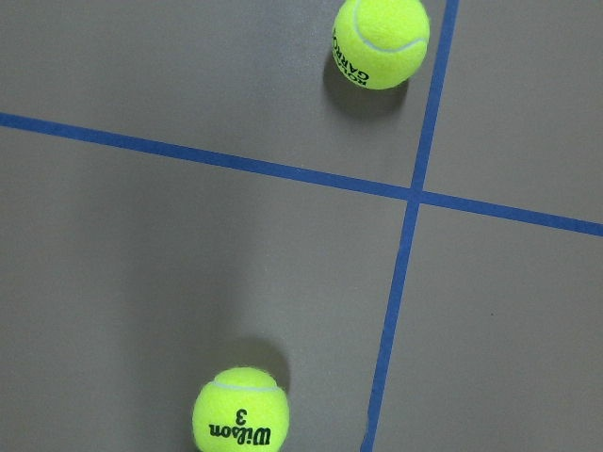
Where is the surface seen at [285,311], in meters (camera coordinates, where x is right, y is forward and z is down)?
(-0.013, 0.349, 0.070)

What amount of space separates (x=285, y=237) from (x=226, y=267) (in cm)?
5.2

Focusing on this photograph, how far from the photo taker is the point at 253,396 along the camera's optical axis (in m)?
0.30

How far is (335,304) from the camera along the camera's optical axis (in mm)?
351

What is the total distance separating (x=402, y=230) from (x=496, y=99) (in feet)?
0.42

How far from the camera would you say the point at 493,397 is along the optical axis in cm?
35.9

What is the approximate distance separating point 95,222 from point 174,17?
171mm

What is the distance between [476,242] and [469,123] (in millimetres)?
96

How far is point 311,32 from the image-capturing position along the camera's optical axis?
342 mm

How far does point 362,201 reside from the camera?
34.8 cm

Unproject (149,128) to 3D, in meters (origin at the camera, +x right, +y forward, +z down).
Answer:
(-0.119, 0.339, -0.075)

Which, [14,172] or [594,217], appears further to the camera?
[594,217]

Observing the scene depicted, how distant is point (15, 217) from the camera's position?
1.103ft

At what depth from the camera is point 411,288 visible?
1.157 feet

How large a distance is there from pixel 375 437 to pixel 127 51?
0.37 m

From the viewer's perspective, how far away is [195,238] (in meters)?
0.34

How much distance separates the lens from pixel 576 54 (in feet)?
1.15

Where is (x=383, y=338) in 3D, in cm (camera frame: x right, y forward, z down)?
(6.7, 35.4, 9.3)

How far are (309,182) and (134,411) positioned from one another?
9.07 inches
